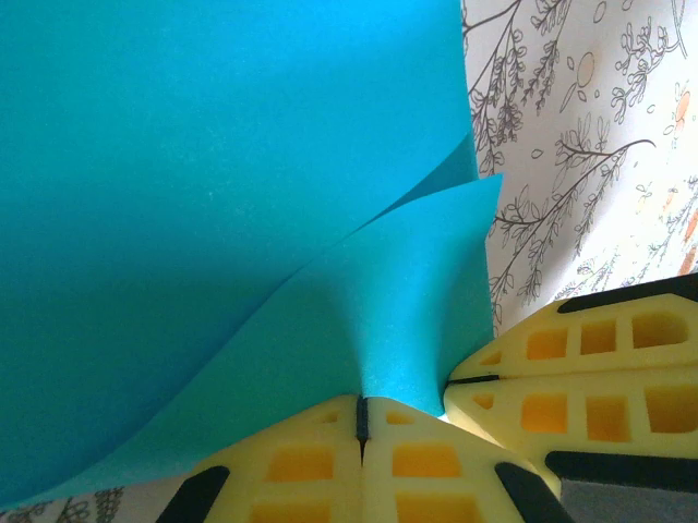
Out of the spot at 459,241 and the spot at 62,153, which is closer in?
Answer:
The spot at 62,153, it seems.
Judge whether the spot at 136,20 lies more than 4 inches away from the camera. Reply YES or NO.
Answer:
NO
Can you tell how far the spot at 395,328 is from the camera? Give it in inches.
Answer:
Around 3.6 inches.
